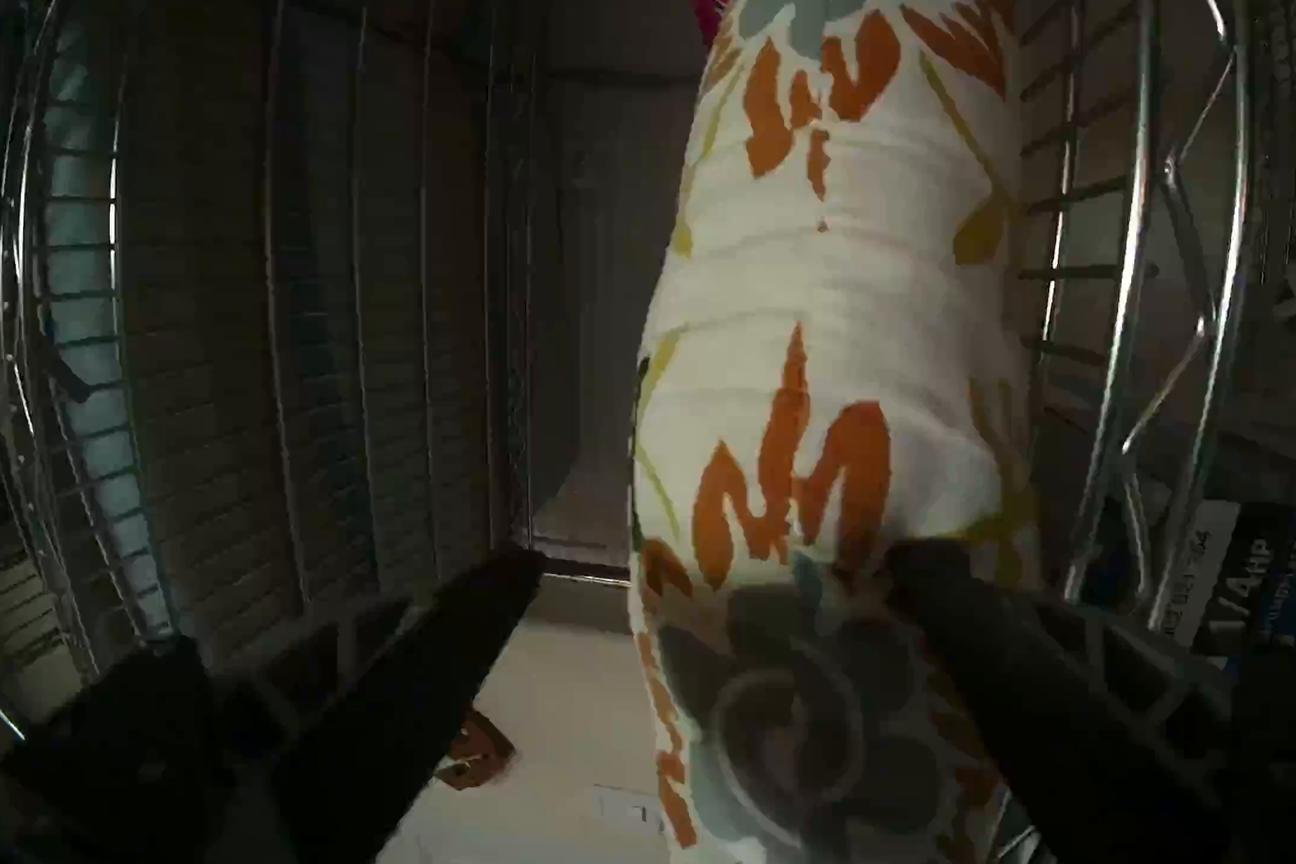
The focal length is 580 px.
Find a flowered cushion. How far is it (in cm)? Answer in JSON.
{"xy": [835, 399], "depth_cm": 9.6}
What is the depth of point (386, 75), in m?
0.362
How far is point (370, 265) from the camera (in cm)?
37.3
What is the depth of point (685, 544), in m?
0.106
